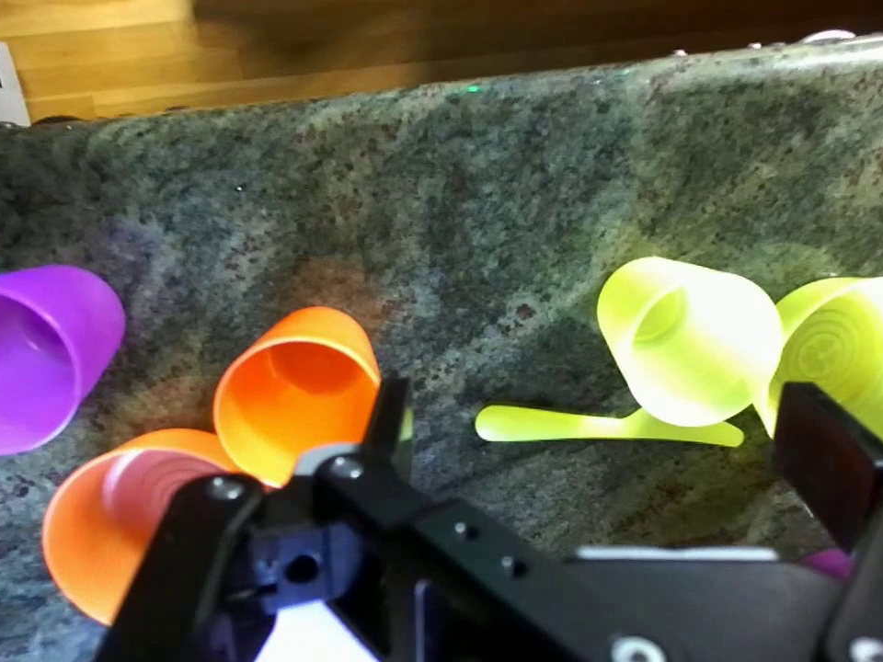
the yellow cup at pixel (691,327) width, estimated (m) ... 0.09
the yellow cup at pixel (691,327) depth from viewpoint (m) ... 0.38
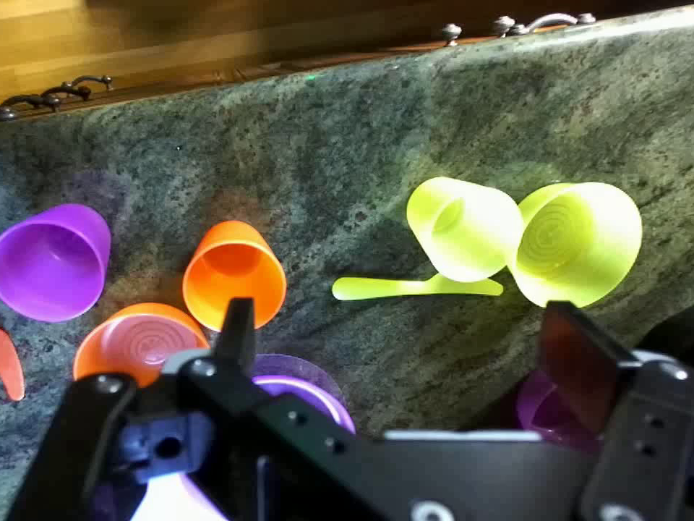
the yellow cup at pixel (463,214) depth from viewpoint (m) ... 0.48
